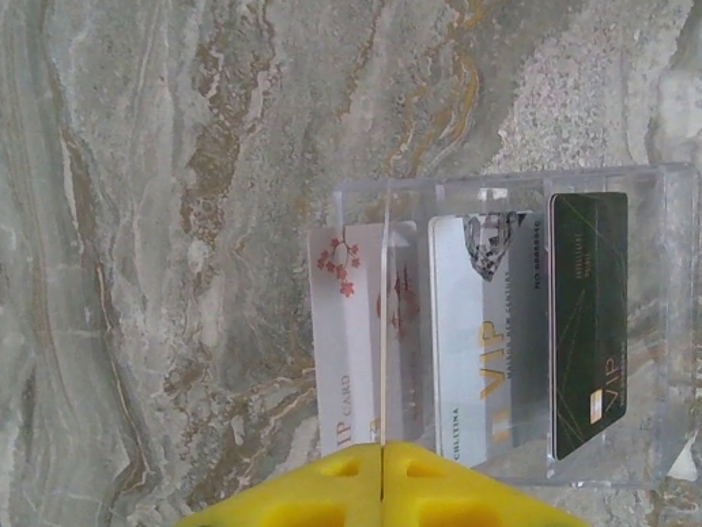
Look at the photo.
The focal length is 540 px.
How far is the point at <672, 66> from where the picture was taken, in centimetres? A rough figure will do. The point at <672, 66> sits about 19 centimetres away.
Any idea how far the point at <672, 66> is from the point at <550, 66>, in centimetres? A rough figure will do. 4 centimetres
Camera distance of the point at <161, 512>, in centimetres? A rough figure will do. Around 31 centimetres.
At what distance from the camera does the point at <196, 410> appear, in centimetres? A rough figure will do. 29 centimetres from the camera.
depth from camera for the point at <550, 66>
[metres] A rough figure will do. Maybe 0.20 metres.
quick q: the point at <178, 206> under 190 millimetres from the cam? no
